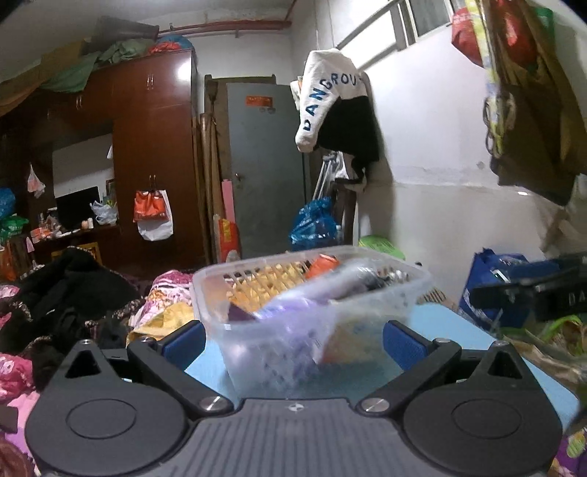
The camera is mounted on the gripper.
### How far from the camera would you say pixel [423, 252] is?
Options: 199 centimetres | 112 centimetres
112 centimetres

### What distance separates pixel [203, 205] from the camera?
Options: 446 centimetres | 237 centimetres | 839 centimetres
237 centimetres

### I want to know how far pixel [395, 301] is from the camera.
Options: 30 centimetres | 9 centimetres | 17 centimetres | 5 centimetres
30 centimetres

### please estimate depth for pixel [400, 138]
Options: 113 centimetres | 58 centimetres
113 centimetres

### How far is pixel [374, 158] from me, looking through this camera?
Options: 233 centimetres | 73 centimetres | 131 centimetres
131 centimetres

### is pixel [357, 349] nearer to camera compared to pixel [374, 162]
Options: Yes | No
Yes

